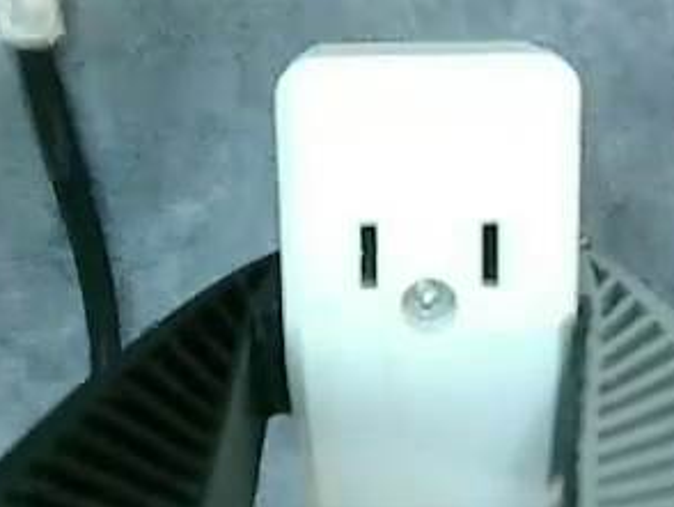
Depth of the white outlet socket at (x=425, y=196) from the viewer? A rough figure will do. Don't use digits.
four inches
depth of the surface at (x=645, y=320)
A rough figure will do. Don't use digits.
four inches
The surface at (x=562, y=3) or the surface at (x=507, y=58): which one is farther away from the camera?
the surface at (x=562, y=3)
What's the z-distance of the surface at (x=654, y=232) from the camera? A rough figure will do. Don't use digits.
six inches
